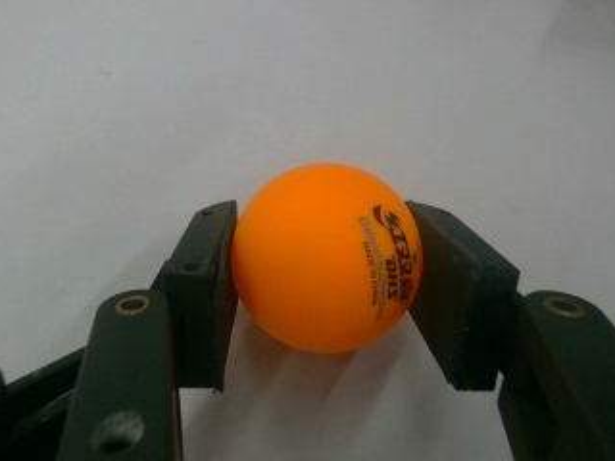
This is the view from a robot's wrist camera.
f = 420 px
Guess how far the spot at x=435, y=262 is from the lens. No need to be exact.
Depth: 9 cm.
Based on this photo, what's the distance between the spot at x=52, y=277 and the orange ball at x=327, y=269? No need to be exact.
~8 cm
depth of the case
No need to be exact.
I don't see any case in this image.
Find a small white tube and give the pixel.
I can't answer that: there isn't a small white tube in the photo.
